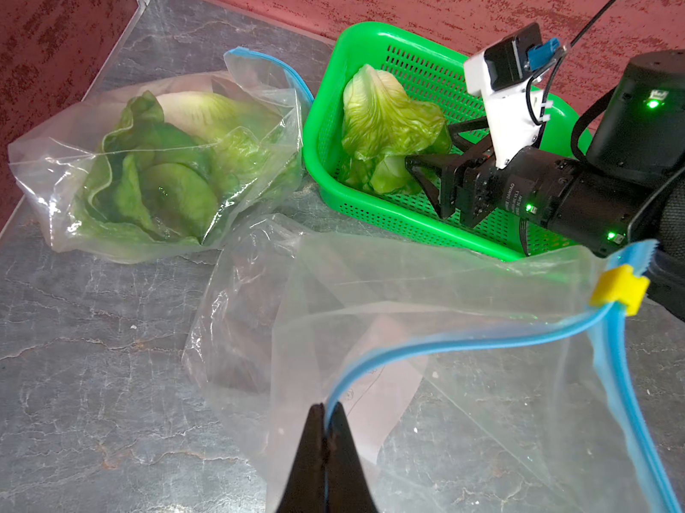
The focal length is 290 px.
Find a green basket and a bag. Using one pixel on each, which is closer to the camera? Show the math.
Green basket: pixel (427, 66), depth ≈ 40.7 cm
Bag: pixel (164, 159), depth ≈ 20.9 cm
Comparison: 20.9 < 40.7
Answer: bag
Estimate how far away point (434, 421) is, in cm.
33.9
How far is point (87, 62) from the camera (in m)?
0.427
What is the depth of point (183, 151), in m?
0.217
